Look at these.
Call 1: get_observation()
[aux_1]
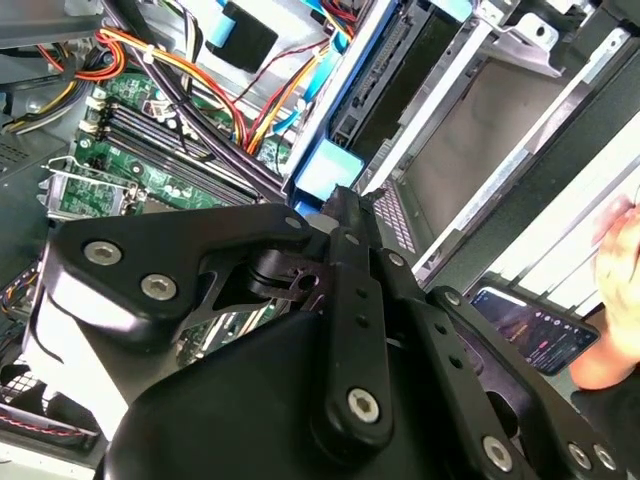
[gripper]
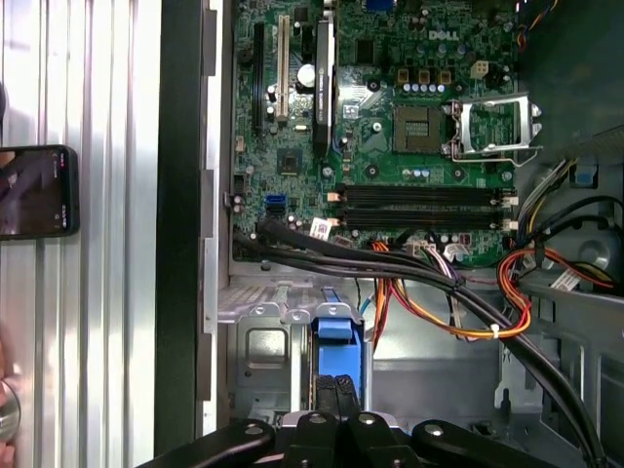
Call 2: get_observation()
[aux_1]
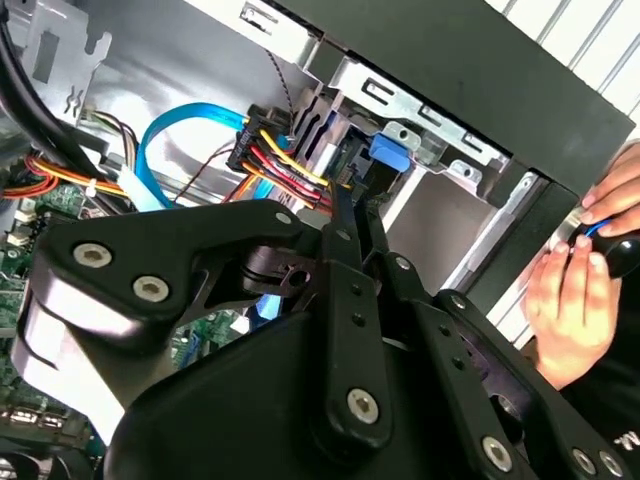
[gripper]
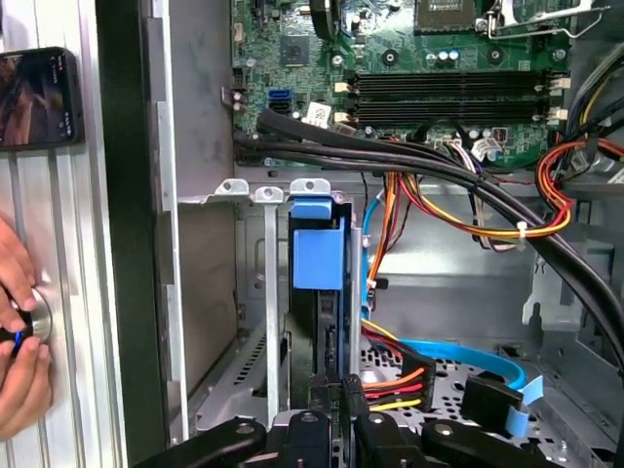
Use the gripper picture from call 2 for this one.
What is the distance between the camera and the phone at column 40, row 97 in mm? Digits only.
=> 324
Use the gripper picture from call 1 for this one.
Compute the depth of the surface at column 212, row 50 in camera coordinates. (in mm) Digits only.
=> 181
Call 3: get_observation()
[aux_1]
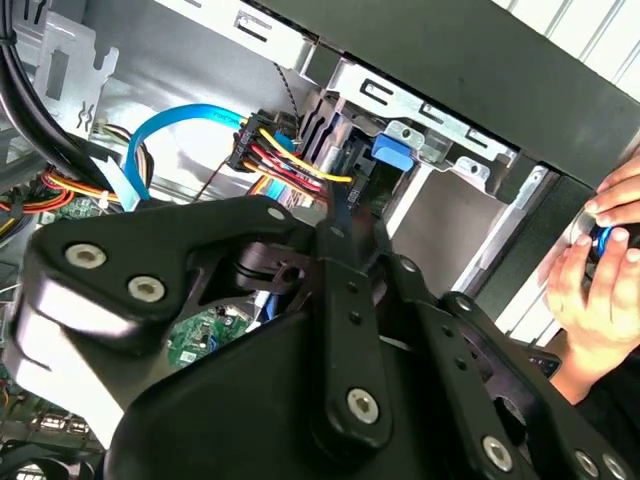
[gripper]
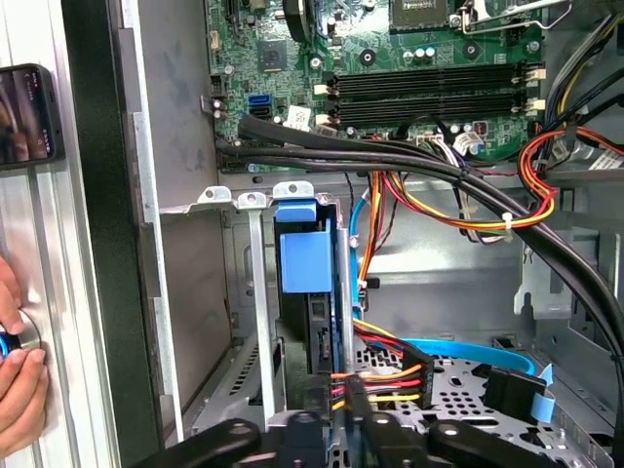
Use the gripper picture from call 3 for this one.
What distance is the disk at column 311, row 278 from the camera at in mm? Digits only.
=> 167
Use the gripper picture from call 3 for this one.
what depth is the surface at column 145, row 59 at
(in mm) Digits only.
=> 204
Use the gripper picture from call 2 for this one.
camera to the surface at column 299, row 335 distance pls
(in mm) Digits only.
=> 177
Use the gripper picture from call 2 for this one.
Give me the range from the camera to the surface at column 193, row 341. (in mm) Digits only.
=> 228
